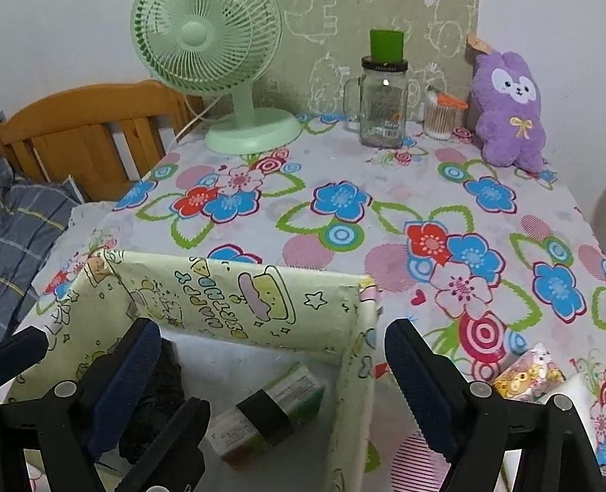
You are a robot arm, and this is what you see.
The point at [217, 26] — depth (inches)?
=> That's 12.8 inches.
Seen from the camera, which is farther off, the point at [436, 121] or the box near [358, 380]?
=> The point at [436, 121] is further away.
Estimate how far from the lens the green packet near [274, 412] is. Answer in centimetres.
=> 16.0 centimetres.
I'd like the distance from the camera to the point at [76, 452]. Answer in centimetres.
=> I'd say 4.6 centimetres.
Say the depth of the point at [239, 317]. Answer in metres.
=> Somewhere near 0.217 metres.
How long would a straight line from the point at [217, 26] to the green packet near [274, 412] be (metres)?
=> That's roughly 0.411 metres.
